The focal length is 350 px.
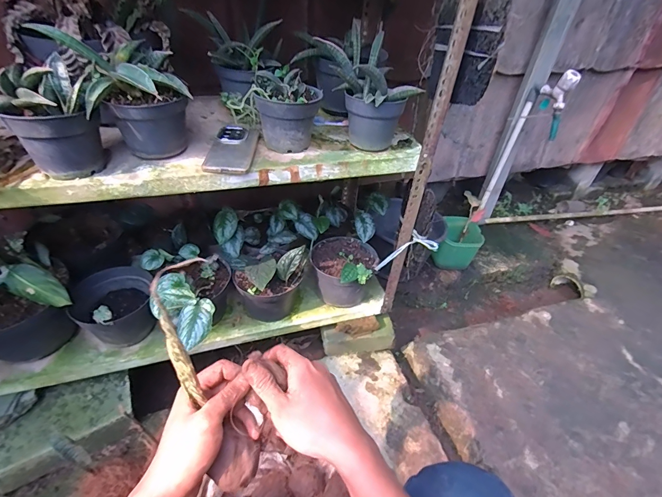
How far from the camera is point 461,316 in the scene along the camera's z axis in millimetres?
1369

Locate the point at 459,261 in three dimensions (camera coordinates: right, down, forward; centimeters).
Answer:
(49.5, 5.0, 133.2)

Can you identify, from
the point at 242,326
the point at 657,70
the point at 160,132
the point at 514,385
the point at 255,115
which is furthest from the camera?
the point at 657,70

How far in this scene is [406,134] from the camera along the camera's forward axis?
764mm

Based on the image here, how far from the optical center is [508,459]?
0.847 m

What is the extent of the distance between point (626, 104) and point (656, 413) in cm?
118.6

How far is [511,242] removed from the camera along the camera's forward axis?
1.517 metres

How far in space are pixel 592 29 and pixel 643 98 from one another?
1.677 ft

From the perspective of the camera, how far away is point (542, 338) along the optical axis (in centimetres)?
110.7

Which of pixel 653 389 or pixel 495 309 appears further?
pixel 495 309

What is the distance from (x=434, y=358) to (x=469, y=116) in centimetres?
86.2

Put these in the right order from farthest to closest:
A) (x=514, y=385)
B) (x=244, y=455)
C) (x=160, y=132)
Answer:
(x=514, y=385)
(x=160, y=132)
(x=244, y=455)

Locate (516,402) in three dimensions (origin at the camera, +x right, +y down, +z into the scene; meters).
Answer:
(0.509, 0.423, 0.950)

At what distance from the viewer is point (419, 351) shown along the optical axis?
108.4 cm

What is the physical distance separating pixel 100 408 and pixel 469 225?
1.278 meters

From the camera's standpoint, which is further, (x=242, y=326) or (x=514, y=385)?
(x=514, y=385)

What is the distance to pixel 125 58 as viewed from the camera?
506 mm

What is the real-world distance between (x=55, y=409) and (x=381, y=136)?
92.6cm

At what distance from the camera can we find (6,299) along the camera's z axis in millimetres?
717

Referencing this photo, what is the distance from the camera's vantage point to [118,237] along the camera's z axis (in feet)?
3.087

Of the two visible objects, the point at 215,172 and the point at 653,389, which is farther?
the point at 653,389

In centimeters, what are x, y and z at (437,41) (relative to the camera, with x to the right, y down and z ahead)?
(19.2, -37.1, 62.1)

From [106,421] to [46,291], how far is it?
0.326 m
